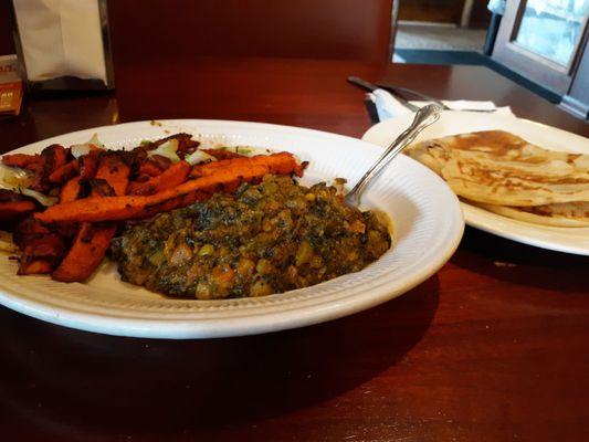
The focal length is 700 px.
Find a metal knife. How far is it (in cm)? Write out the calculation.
Position in the image: (375, 87)
Endpoints: (348, 76), (419, 108)
Apparent size = √((419 - 348)² + (108 - 76)²) = 78 px
Physical size ≈ 7.6 cm
Depth = focal length × physical size / apparent size = 700 × 7.6 / 78 = 68.2 cm
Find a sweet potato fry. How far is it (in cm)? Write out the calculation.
Position in the image: (175, 193)
Endpoints: (40, 220), (303, 165)
Apparent size = √((303 - 40)² + (220 - 165)²) = 269 px
Physical size ≈ 14.7 cm
Depth = focal length × physical size / apparent size = 700 × 14.7 / 269 = 38.3 cm
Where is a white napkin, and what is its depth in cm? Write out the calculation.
Position in the image: (398, 107)
Endpoints: (369, 98), (511, 108)
Apparent size = √((511 - 369)² + (108 - 98)²) = 142 px
Physical size ≈ 12.3 cm
Depth = focal length × physical size / apparent size = 700 × 12.3 / 142 = 60.6 cm
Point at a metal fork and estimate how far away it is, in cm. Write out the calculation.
Position in the image: (395, 149)
Endpoints: (346, 201), (437, 105)
Apparent size = √((437 - 346)² + (201 - 105)²) = 132 px
Physical size ≈ 8.4 cm
Depth = focal length × physical size / apparent size = 700 × 8.4 / 132 = 44.5 cm
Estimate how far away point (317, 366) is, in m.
0.332
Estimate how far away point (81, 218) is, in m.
0.362
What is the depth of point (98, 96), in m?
0.636
